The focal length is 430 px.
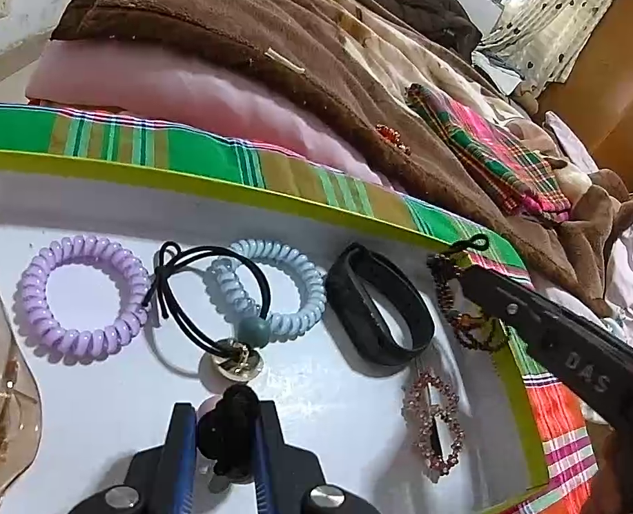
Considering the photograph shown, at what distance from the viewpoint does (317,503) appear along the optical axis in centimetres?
7.4

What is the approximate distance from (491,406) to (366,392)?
0.088 meters

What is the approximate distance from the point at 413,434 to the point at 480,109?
39.93 inches

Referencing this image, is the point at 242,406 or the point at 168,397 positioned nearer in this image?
the point at 242,406

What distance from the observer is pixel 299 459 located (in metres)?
0.091

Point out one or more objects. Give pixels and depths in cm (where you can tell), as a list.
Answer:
- black hair tie (228, 425)
- yellow-rimmed white tray (118, 176): 16.0 cm

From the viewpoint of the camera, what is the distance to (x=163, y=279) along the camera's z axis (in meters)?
0.162

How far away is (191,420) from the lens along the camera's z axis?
0.103 m

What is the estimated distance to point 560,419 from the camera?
27.6 cm

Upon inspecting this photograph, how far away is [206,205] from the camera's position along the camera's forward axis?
18.4 centimetres

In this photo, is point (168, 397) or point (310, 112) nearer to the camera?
point (168, 397)

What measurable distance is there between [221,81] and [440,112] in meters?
0.452

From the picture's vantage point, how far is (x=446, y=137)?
655mm

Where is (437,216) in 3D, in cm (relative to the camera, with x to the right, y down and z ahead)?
(10.4, -3.5, 35.0)

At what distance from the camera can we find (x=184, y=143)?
0.231 meters

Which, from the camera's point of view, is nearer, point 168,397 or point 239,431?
point 239,431

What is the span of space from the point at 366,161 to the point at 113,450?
1.198ft

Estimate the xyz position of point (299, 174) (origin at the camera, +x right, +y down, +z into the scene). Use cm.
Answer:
(-0.9, -5.2, 26.9)
